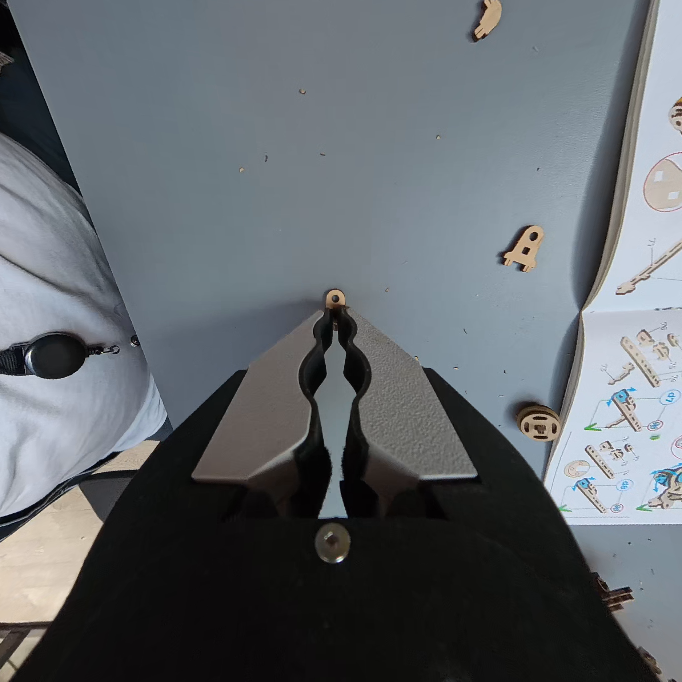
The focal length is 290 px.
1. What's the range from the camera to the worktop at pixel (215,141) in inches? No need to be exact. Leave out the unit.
5
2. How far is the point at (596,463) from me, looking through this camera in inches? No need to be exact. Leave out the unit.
7
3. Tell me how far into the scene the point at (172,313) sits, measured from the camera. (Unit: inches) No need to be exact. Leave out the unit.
6
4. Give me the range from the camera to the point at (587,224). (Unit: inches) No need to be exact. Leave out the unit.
5
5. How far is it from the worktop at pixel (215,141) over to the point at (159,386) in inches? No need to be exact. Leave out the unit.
6
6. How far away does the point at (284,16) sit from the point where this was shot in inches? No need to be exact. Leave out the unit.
5
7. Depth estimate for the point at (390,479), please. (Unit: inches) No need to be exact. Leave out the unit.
3
